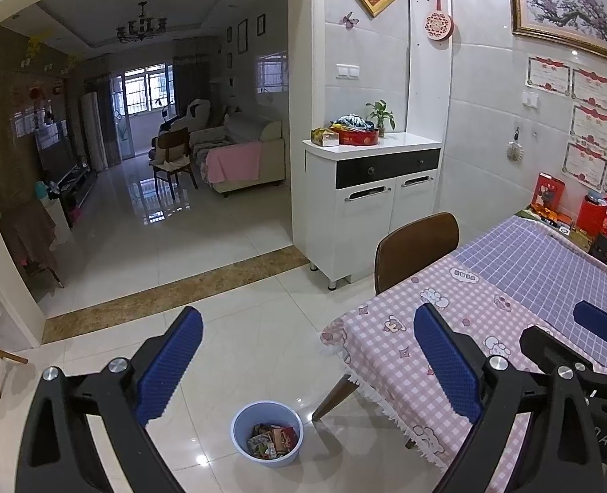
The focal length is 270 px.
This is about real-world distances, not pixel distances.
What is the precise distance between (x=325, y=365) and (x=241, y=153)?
2229 mm

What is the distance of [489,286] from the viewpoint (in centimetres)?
63.7

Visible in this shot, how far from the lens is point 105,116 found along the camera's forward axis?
3.904 meters

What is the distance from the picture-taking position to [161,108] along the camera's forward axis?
14.910 feet

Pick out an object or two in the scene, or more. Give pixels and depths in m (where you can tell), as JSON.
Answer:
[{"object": "blue bin", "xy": [240, 442]}, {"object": "trash", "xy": [273, 440], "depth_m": 0.864}, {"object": "checked tablecloth", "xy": [415, 350]}, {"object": "floor", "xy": [218, 268], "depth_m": 1.857}]

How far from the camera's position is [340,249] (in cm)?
152.6

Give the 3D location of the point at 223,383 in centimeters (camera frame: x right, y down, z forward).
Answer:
(-37.1, 63.2, 111.5)

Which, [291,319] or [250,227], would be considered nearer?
[291,319]

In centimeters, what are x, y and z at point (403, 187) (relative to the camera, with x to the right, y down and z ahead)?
(59.5, -34.9, 153.6)

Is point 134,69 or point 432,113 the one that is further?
point 134,69

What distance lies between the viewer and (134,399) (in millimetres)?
65

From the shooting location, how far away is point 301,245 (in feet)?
6.326

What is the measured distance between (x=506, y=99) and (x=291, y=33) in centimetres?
133.1

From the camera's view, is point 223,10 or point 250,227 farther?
point 223,10

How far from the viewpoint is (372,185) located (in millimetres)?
1397

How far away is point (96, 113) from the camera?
11.751 feet

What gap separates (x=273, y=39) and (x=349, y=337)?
124.59 inches

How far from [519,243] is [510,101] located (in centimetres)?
90.9
